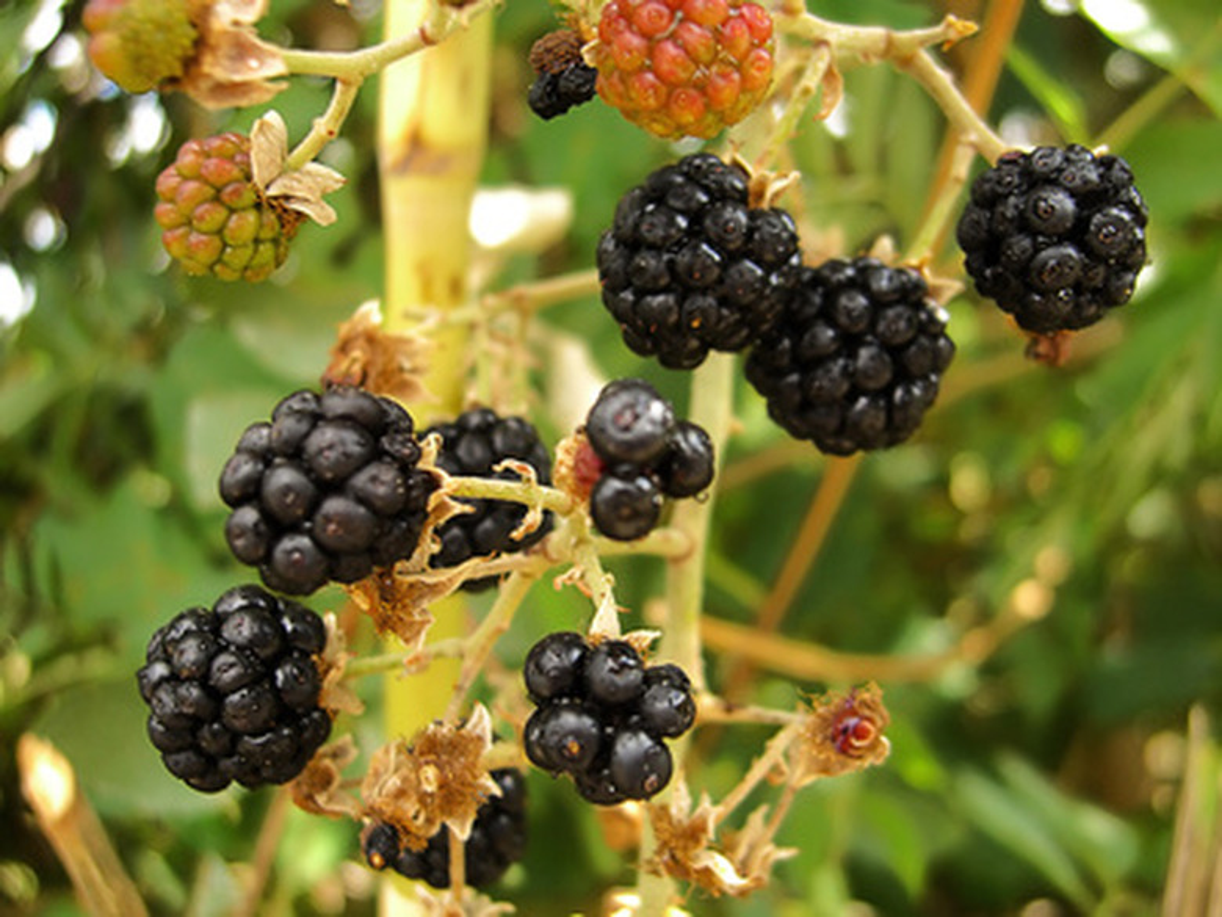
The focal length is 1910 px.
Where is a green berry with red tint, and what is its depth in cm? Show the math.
Position in the image: (221, 212)
Edges: (180, 148), (262, 279)
Apparent size = sqrt((262 - 180)^2 + (279 - 148)^2) = 155 px
Physical size: about 1.3 cm
Distance = focal length * physical size / apparent size = 1910 * 1.3 / 155 = 16.0 cm
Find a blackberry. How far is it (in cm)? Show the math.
Position in the image: (326, 489)
Edges: (237, 557), (412, 425)
Apparent size = sqrt((412 - 237)^2 + (557 - 425)^2) = 219 px
Physical size: about 1.7 cm
Distance = focal length * physical size / apparent size = 1910 * 1.7 / 219 = 14.8 cm
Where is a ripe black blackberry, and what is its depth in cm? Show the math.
Position in the image: (853, 356)
Edges: (785, 428), (923, 279)
Apparent size = sqrt((923 - 785)^2 + (428 - 279)^2) = 203 px
Physical size: about 1.9 cm
Distance = focal length * physical size / apparent size = 1910 * 1.9 / 203 = 17.9 cm
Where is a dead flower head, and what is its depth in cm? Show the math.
Position in the image: (702, 853)
Edges: (650, 823), (771, 869)
Apparent size = sqrt((771 - 650)^2 + (869 - 823)^2) = 129 px
Physical size: about 1.1 cm
Distance = focal length * physical size / apparent size = 1910 * 1.1 / 129 = 16.3 cm
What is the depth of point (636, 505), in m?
0.15
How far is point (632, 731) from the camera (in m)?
0.15
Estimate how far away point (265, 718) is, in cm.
16.1
